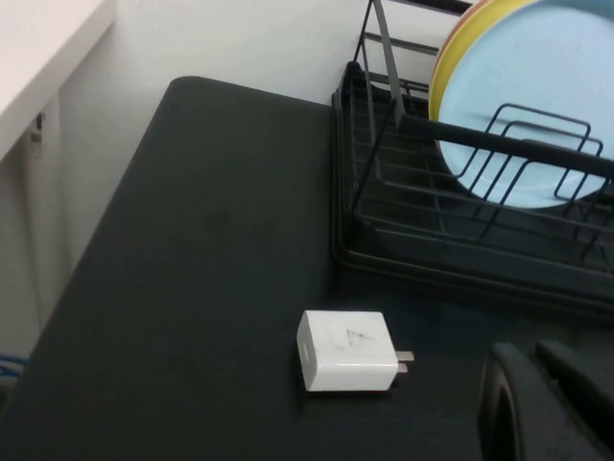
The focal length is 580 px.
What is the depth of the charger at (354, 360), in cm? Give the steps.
Real span ≈ 5.1 cm
Opposite edges: (354, 311), (354, 391)
Span in the image = 391 - 311 = 80 px
Depth = focal length · real span / span in the image = 580 · 5.1 / 80 = 37.0 cm
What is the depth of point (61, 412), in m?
0.315
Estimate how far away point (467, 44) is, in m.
0.494
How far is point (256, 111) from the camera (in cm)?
63.9
